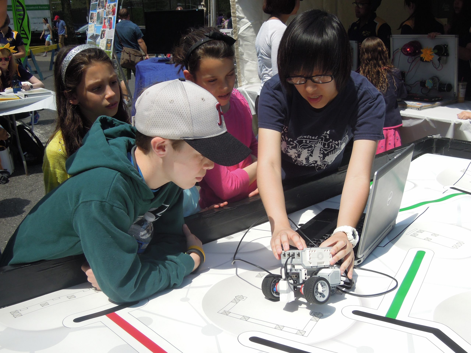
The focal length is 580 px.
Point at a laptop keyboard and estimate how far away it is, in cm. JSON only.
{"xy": [329, 235], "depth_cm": 145.1}
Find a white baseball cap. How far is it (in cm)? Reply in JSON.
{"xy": [188, 120], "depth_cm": 118.2}
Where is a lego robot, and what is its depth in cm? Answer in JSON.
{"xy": [304, 276], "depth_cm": 121.9}
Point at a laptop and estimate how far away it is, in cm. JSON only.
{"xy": [375, 208], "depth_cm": 132.5}
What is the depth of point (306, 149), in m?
1.669
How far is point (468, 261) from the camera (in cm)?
135.1
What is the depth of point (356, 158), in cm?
148.2
